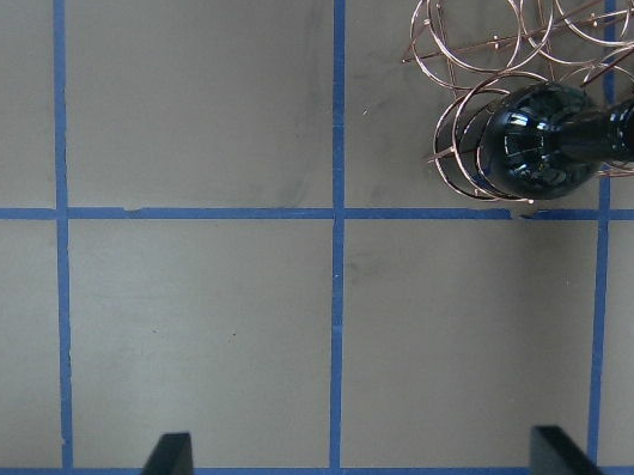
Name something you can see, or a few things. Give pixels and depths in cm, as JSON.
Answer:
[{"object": "basket", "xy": [505, 23], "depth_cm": 47.8}]

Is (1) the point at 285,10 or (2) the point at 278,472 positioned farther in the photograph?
(2) the point at 278,472

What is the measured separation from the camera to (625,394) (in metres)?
0.504

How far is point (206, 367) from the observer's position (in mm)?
501

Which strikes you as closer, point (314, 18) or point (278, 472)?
point (314, 18)

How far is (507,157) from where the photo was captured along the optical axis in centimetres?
32.6

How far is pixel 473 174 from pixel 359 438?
269 millimetres

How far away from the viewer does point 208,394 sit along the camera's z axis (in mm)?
503

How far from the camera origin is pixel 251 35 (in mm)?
477

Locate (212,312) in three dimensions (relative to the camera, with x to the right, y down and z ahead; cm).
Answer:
(-9.4, 6.8, 49.7)

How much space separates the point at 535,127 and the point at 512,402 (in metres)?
0.290

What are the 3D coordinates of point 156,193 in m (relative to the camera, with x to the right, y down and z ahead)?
(-0.142, -0.039, 0.487)

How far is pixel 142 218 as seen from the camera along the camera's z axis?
1.605ft

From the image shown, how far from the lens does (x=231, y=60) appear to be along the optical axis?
18.84 inches

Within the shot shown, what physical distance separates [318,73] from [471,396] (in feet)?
1.052

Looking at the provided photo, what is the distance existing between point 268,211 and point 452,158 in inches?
6.61

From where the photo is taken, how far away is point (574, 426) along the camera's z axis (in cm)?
50.7
